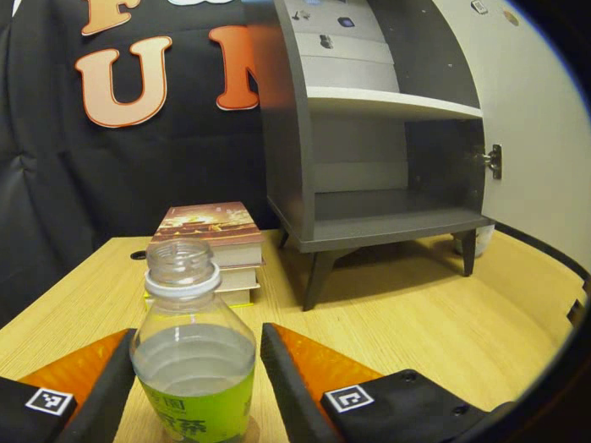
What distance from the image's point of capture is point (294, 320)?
380mm

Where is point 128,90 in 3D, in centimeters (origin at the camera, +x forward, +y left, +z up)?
(56.5, 43.8, 42.7)

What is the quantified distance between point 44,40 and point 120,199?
2.414 feet

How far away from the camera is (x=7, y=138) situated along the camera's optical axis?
1.318 feet

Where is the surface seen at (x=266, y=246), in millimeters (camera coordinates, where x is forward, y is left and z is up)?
(639, 67, -67)

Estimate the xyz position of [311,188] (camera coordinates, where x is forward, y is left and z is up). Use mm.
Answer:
(321, -20, 44)

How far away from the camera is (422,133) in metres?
0.549

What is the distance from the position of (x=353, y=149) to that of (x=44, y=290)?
0.986 metres

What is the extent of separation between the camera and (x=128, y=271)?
47.4 centimetres

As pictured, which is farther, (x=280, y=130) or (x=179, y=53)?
(x=179, y=53)

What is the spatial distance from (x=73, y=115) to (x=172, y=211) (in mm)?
503

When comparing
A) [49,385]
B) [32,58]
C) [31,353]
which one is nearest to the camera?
[49,385]

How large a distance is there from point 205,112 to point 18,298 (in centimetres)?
83.3

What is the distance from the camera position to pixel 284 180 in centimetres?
41.4

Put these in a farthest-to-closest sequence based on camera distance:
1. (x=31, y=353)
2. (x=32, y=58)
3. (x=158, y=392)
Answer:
(x=32, y=58), (x=31, y=353), (x=158, y=392)

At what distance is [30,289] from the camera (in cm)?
48.0

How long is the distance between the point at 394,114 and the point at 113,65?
29.70 inches

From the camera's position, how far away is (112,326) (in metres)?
0.303

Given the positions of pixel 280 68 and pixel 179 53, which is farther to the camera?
pixel 179 53

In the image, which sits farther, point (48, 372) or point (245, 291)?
point (245, 291)

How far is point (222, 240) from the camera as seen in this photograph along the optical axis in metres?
0.393

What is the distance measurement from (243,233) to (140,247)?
0.362m

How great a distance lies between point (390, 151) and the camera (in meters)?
0.606
